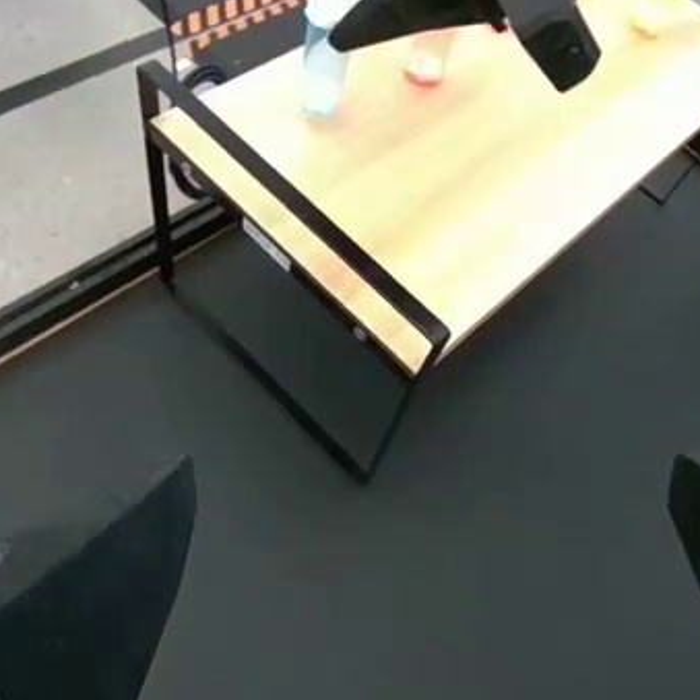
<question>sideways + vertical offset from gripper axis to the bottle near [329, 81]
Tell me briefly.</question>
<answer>Approximately 1.1 in to the left and 3.1 in up.</answer>
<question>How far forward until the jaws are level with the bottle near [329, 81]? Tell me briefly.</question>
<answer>Close to 10.8 in.</answer>
